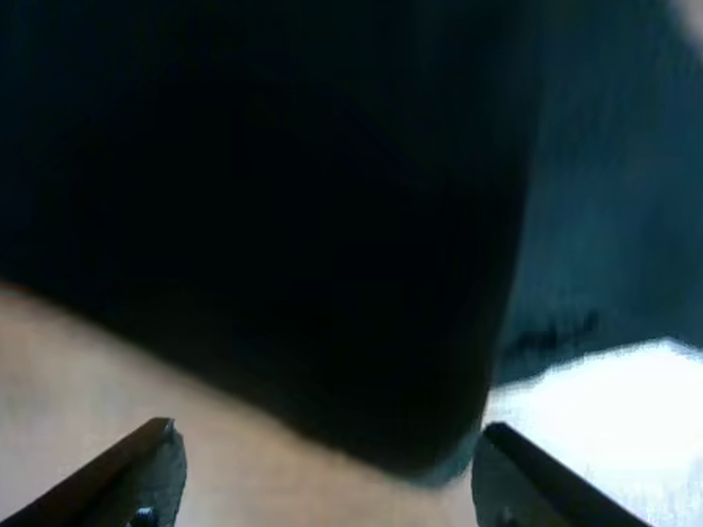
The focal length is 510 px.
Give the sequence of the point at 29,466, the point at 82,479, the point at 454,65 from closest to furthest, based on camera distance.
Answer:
the point at 82,479, the point at 454,65, the point at 29,466

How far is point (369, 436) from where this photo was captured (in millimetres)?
146

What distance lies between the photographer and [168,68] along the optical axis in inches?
4.32

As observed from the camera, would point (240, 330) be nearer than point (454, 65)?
No

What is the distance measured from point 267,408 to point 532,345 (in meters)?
0.073

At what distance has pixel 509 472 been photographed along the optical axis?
0.268 feet

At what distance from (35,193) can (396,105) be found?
0.088m

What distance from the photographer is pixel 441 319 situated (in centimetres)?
12.9

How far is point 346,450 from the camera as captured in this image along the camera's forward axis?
15.0 centimetres

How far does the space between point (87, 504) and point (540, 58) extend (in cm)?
11.1

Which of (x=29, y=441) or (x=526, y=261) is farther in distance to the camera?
(x=29, y=441)

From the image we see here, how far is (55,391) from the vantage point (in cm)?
13.9

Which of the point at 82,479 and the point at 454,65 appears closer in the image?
the point at 82,479

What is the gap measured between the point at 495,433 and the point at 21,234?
11.7 centimetres

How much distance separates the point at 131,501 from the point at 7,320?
0.259 feet

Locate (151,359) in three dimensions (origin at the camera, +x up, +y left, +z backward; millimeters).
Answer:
(-26, 53, -132)

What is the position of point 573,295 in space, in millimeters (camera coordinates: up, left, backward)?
(-8, -54, -126)

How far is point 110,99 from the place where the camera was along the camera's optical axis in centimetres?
11.1

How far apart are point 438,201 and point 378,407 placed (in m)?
0.059

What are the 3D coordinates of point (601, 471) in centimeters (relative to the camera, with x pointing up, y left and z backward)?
(-6.3, -7.6, -15.7)

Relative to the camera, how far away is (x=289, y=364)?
0.134 m

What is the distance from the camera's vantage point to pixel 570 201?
0.117 metres

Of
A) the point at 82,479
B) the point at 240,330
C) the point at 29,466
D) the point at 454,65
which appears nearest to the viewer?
the point at 82,479
